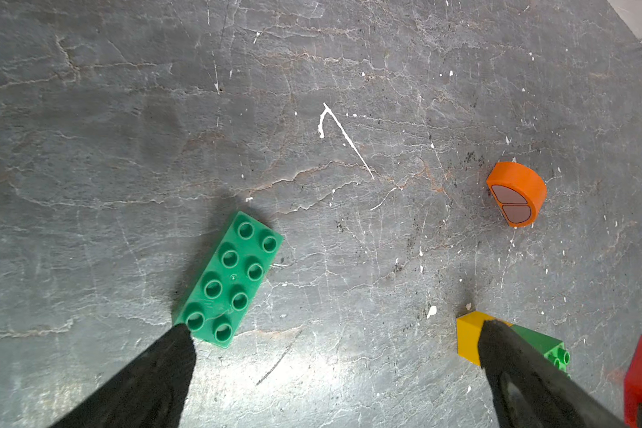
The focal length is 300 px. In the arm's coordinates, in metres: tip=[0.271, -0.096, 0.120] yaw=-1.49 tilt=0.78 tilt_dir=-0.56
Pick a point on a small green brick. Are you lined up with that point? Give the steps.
Small green brick: pixel (212, 311)
Going straight down, the gripper lands at: (260, 288)
Error right in the picture ~ -0.025 m
Error up in the picture ~ -0.008 m
Picture right, in the arm's axes = (cos(yaw), sin(yaw)) = (cos(-1.49), sin(-1.49)) = (0.081, -0.997)
Picture up, in the arm's axes = (-sin(yaw), cos(yaw)) = (0.997, 0.081)
Move = error right * picture right + error up * picture up = -0.025 * (0.081, -0.997) + (-0.008) * (0.997, 0.081) = (-0.010, 0.024) m
Goal = tip + move = (0.271, -0.096) + (-0.010, 0.024) = (0.261, -0.072) m
Length of the move = sqrt((-0.010)**2 + 0.024**2) = 0.026 m
Lined up (within 0.02 m)? 0.026 >= 0.02, so no
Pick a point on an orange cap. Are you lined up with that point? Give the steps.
Orange cap: pixel (518, 188)
Going straight down, the gripper lands at: (260, 288)
Error right in the picture ~ 0.256 m
Error up in the picture ~ 0.066 m
Picture right, in the arm's axes = (cos(yaw), sin(yaw)) = (cos(-1.49), sin(-1.49)) = (0.081, -0.997)
Picture up, in the arm's axes = (-sin(yaw), cos(yaw)) = (0.997, 0.081)
Move = error right * picture right + error up * picture up = 0.256 * (0.081, -0.997) + 0.066 * (0.997, 0.081) = (0.087, -0.250) m
Goal = tip + move = (0.271, -0.096) + (0.087, -0.250) = (0.358, -0.346) m
Length of the move = sqrt(0.087**2 + (-0.250)**2) = 0.265 m
Lined up (within 0.02 m)? 0.265 >= 0.02, so no
